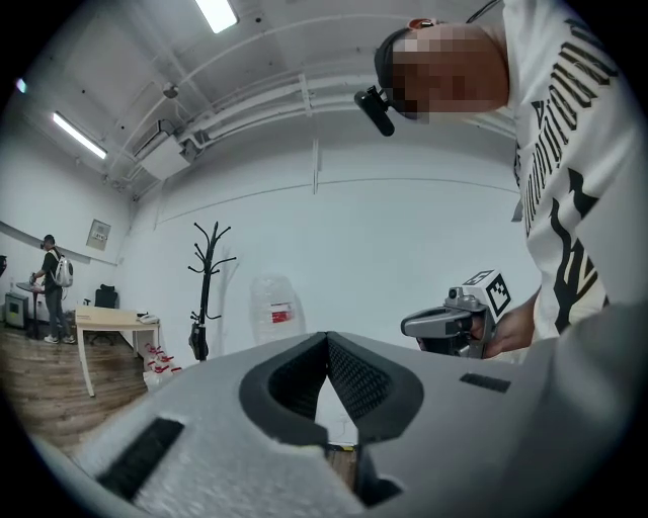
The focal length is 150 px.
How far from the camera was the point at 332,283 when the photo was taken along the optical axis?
1.004 metres

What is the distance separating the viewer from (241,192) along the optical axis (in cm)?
139.2

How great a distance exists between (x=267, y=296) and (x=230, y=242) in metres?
0.803

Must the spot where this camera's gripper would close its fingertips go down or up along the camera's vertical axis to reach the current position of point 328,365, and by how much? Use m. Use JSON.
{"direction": "down", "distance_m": 0.024}

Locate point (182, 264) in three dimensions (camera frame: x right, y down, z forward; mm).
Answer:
(-1558, 84, 1327)

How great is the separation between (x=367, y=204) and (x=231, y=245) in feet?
3.940

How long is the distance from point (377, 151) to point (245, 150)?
159.8 centimetres

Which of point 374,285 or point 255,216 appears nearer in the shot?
point 374,285

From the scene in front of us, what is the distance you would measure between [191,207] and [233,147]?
102.2 cm

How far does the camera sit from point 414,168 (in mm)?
1123

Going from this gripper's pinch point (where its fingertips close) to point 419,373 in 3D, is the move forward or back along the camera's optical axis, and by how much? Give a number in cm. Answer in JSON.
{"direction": "back", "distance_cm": 6.4}

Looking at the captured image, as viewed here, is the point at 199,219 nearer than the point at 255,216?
No

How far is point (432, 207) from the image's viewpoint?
1.009 meters

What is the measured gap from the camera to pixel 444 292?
84.9 cm

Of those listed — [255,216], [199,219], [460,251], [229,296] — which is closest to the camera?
[460,251]

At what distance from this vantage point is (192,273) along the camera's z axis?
4.140 ft

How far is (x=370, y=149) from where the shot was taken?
49.33 inches

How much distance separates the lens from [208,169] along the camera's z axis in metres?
1.690

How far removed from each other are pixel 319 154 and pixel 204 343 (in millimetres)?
1897

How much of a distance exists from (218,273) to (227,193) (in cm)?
88.5

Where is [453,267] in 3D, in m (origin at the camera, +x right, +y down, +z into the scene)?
(0.897, 0.074, 0.876)

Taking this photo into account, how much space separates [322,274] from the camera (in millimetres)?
1032

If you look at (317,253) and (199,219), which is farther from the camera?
(199,219)

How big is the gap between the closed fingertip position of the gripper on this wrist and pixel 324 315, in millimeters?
910

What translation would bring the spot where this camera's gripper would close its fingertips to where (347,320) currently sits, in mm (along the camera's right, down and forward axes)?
(143, 351, 816)

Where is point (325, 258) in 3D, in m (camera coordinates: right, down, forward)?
(0.010, 0.010, 1.057)

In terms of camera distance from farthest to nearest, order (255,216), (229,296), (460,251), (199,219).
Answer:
(199,219) → (255,216) → (229,296) → (460,251)
